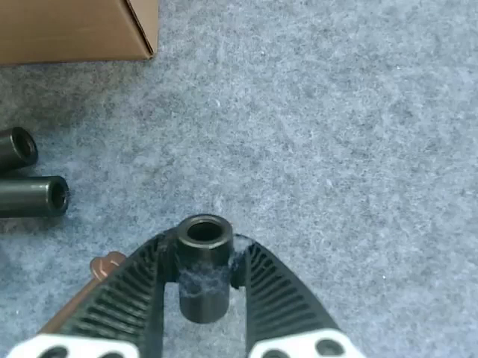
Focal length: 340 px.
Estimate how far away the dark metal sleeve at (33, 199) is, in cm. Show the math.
Physical size ≈ 1.6 cm
Edges: (33, 177), (34, 216)
Size in the image = sqrt((34 - 33)^2 + (216 - 177)^2) = 39 px
Distance = focal length * physical size / size in the image = 340 * 1.6 / 39 = 13.9 cm
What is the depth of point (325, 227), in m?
0.149
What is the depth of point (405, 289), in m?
0.142
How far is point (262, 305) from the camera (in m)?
0.092
